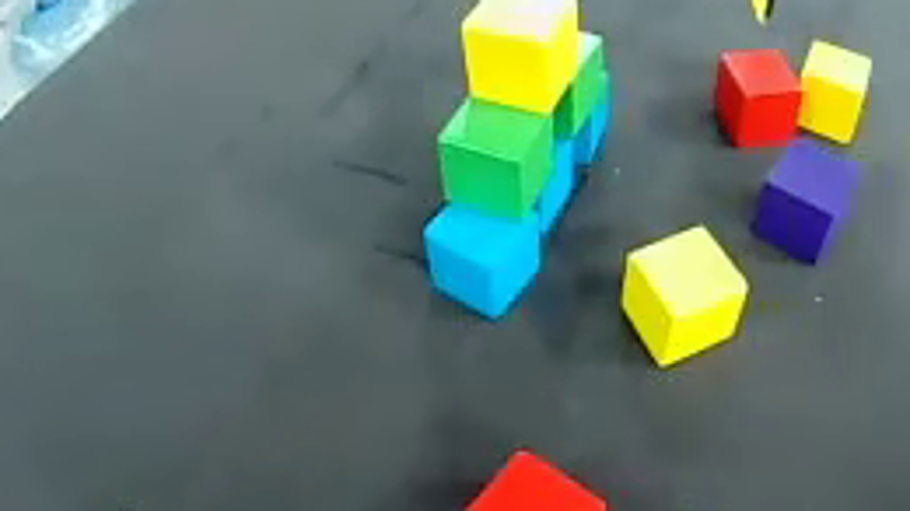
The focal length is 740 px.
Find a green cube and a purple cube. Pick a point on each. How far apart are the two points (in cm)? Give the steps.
Green cube: at (495, 155), depth ≈ 23.6 cm
Purple cube: at (806, 194), depth ≈ 24.0 cm
Offset across the image ≈ 11.8 cm
Depth offset = 24.0 - 23.6 = 0.4 cm
Straight-line distance = √(offset across the image² + depth offset²) = √(11.8² + 0.4²) = 11.8 cm
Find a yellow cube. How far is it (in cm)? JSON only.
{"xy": [684, 281], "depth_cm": 22.7}
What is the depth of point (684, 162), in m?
0.300
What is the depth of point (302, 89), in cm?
37.4
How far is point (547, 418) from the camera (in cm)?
23.8
